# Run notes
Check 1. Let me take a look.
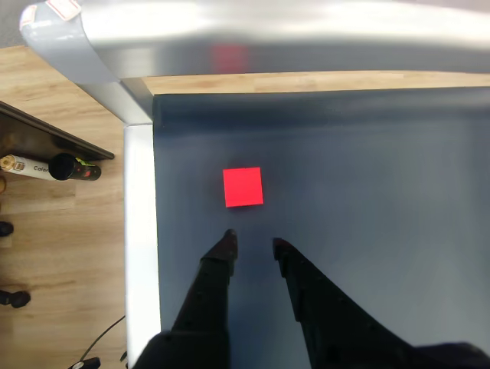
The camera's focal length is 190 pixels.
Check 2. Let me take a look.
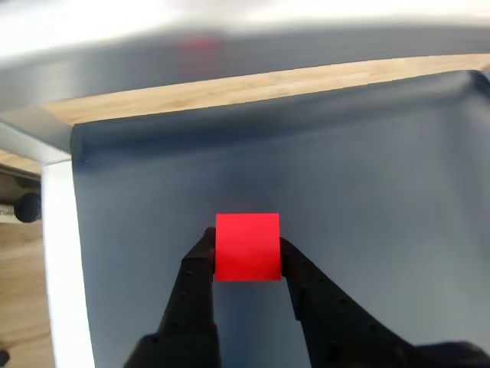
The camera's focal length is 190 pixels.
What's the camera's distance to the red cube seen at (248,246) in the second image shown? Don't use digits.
four inches
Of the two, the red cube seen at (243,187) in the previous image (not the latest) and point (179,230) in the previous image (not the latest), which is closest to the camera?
the red cube seen at (243,187) in the previous image (not the latest)
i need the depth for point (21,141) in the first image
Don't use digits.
twenty-four inches
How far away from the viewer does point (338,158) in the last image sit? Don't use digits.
seven inches
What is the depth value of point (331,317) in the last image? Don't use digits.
three inches
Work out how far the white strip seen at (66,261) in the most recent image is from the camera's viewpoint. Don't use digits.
five inches
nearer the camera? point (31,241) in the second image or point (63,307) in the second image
point (63,307) in the second image
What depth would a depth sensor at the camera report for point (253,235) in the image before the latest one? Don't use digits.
seven inches
